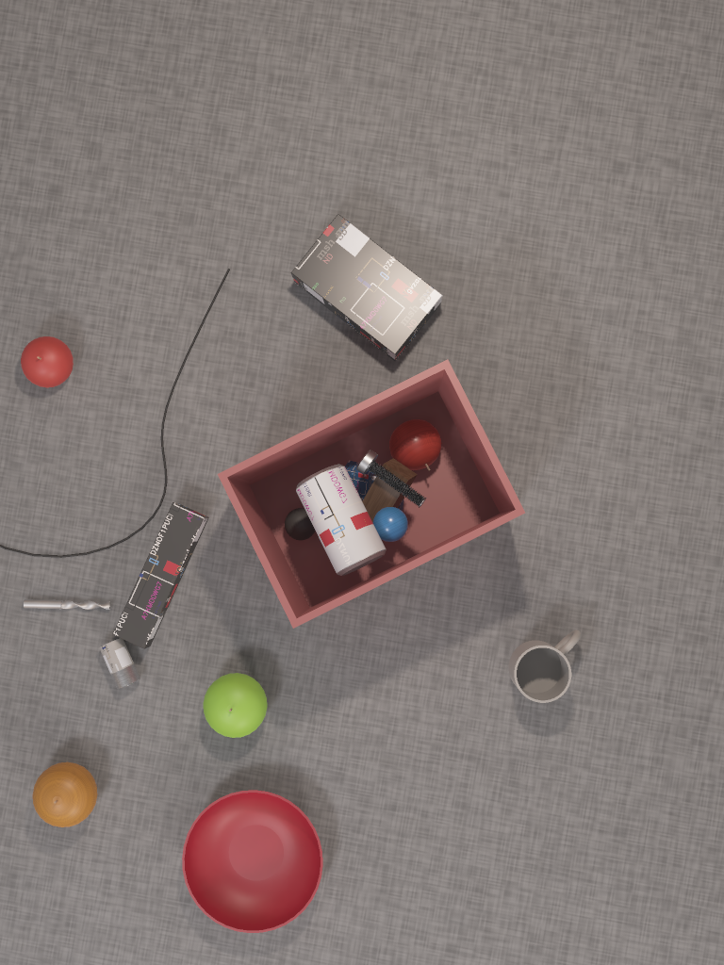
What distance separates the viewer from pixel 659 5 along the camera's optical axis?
1662 mm

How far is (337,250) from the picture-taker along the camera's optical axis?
1.595m

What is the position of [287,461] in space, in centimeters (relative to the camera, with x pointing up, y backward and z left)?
(2.7, -157.8, 9.6)

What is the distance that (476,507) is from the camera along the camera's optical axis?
64.39 inches

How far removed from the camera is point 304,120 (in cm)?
166.9

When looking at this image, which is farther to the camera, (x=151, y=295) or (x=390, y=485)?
(x=151, y=295)

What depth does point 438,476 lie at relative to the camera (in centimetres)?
163.9

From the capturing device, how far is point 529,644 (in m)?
1.594

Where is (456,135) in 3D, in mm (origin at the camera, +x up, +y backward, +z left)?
(471, -1662, -128)

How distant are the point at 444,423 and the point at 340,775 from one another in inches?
19.20

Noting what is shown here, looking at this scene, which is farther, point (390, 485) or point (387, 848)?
point (387, 848)

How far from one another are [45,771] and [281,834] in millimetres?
318

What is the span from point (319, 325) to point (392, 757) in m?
0.585

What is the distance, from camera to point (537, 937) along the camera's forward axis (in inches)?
63.42

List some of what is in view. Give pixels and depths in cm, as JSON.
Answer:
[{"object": "ball", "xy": [299, 524], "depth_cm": 159.9}, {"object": "mug", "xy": [542, 668], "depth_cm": 162.2}]

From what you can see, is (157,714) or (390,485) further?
(157,714)

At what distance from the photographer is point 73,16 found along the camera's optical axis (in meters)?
1.685

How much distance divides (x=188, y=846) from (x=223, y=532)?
41.1 centimetres
